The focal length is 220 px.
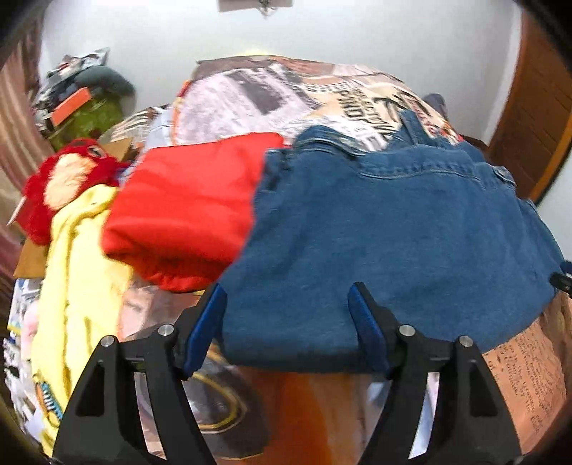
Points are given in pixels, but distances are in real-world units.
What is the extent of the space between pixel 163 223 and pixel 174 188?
65mm

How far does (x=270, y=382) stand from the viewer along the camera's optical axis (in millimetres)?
164

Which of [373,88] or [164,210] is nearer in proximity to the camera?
[164,210]

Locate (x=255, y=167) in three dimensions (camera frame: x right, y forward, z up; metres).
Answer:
(-0.032, 0.220, 0.067)

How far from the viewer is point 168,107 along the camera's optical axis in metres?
0.419

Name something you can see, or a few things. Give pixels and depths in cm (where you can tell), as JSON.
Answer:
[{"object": "red plush toy", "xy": [64, 178]}, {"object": "bed", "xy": [321, 411]}, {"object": "denim garment", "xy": [386, 229]}, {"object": "yellow garment", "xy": [79, 271]}, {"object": "folded red garment", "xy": [186, 211], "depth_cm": 18.1}]

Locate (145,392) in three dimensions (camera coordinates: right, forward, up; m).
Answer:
(-0.130, 0.129, -0.147)

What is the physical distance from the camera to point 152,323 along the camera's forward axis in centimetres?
17.9

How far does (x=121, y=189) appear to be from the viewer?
20.3 cm

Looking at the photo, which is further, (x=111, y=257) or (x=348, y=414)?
(x=111, y=257)

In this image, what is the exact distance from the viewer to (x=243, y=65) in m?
0.443

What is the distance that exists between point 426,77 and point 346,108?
1333mm

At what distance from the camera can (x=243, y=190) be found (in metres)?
0.215

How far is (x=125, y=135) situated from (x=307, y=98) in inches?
28.53

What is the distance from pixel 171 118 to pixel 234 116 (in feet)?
0.497

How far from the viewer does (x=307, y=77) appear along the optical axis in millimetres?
487

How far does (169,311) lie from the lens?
0.192 metres

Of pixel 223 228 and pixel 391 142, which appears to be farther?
pixel 391 142
